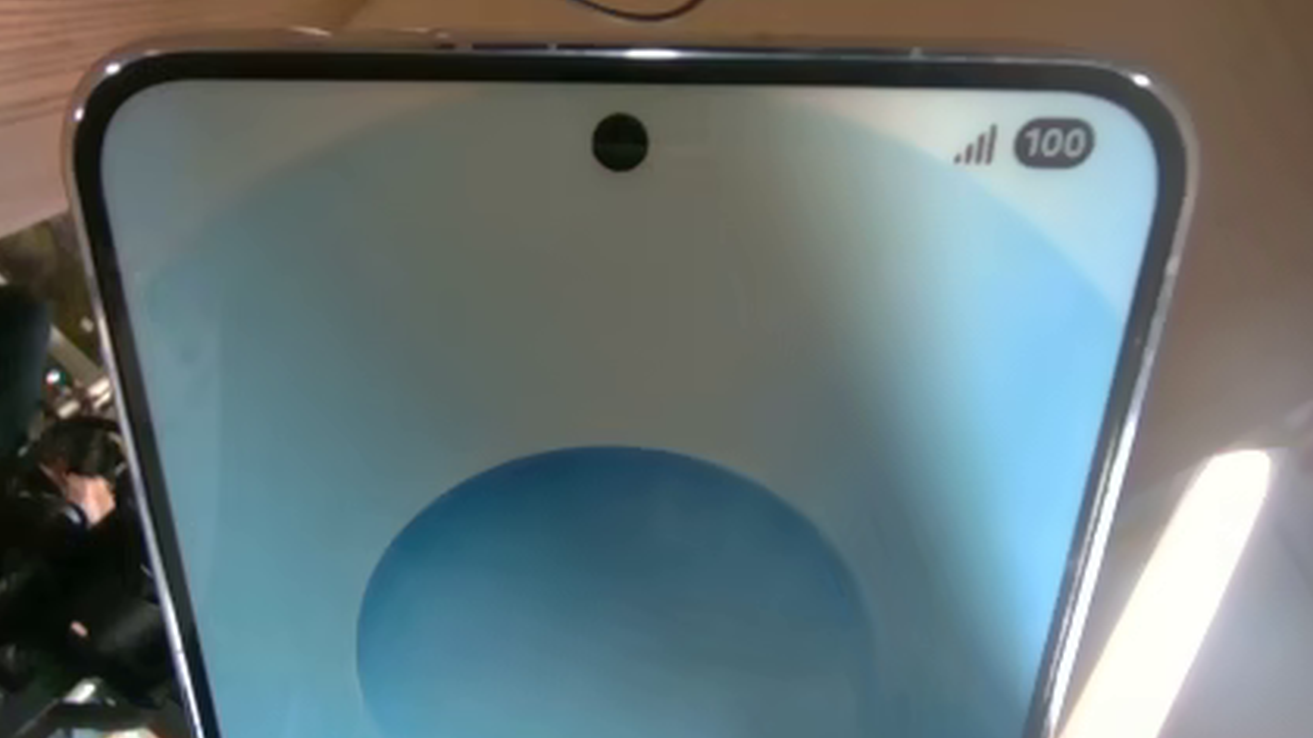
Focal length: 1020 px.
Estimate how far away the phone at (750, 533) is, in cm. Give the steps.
Real span ≈ 7.1 cm
Edges: (151, 533), (1101, 533)
Span in the image = 1101 − 151 = 950 px
Depth = focal length × real span / span in the image = 1020 × 7.1 / 950 = 7.6 cm
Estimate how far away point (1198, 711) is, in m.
2.394
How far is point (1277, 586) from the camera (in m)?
2.456
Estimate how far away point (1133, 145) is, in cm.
6.3
